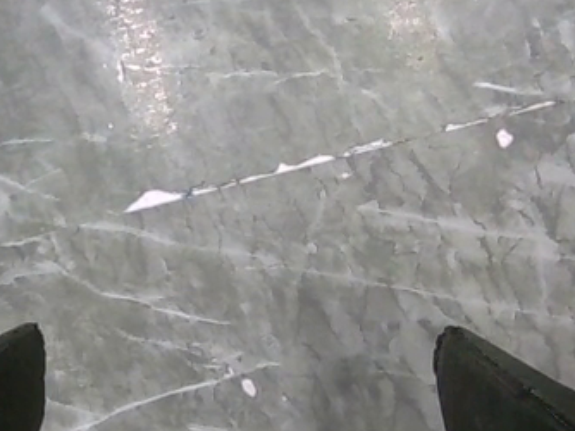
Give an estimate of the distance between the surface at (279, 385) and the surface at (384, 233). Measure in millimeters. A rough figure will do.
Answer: 77
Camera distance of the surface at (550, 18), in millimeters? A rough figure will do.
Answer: 255
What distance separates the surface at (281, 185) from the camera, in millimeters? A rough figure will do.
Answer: 272
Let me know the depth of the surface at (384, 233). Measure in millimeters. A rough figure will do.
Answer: 270
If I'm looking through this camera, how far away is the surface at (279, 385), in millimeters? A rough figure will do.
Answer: 281
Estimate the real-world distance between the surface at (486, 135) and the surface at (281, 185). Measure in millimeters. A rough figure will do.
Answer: 81
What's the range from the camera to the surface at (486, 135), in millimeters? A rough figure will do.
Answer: 262
